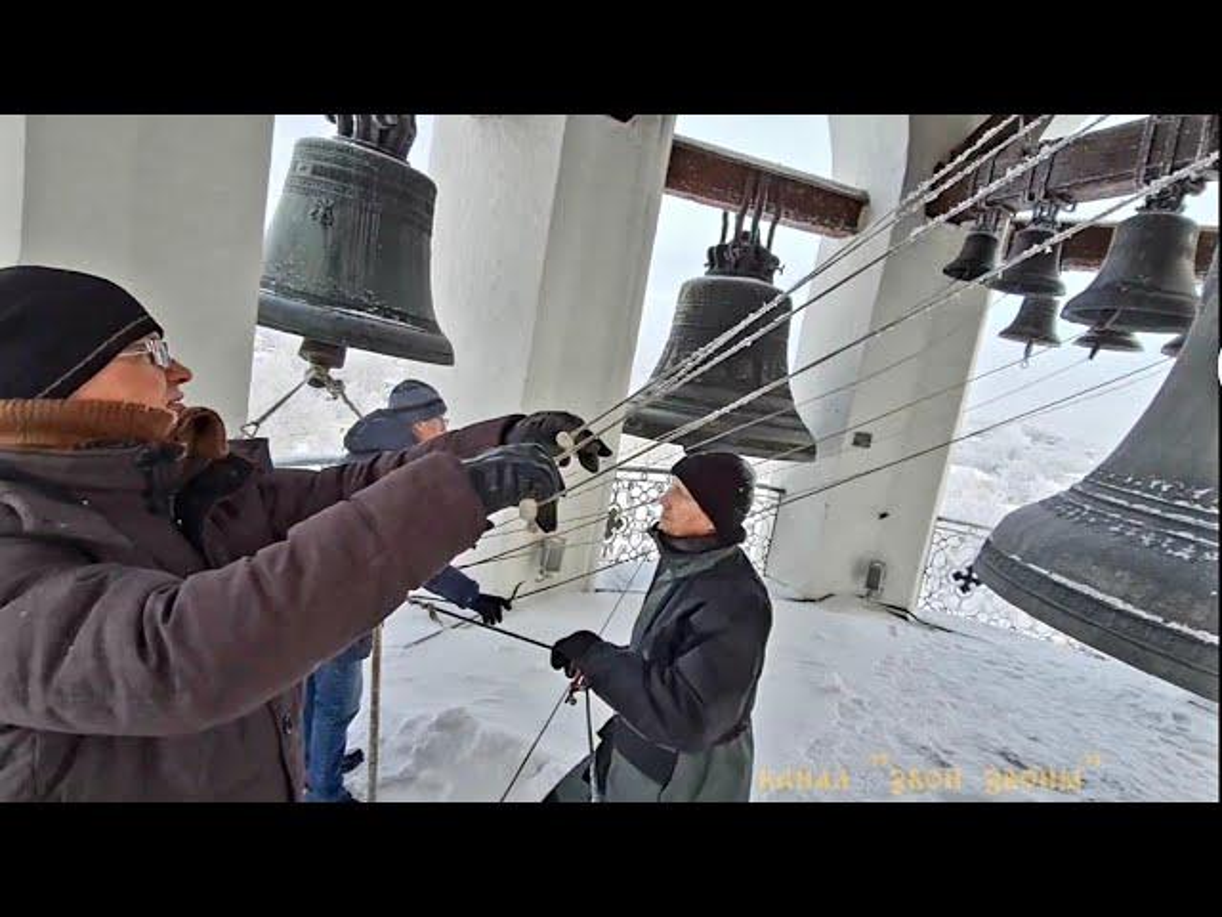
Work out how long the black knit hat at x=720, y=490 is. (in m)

0.24

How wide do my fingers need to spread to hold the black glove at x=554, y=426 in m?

0.10

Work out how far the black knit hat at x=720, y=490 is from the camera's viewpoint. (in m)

1.86

